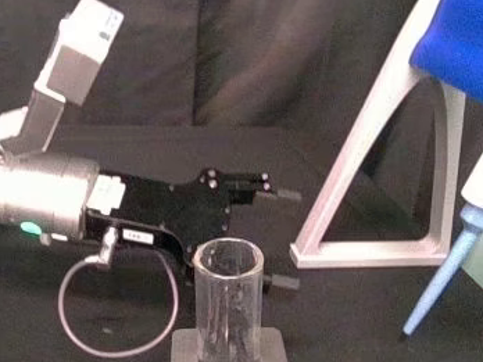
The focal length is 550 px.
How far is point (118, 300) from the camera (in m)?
0.459
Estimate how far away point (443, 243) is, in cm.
55.2
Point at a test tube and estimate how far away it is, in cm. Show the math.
Position in the image: (228, 264)
Opposite edges: (199, 348), (258, 348)
Size in the image = 258 - 199 = 59 px
True size ≈ 1.5 cm
Depth = focal length * true size / size in the image = 550 * 1.5 / 59 = 14.0 cm
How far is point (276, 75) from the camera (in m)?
0.809
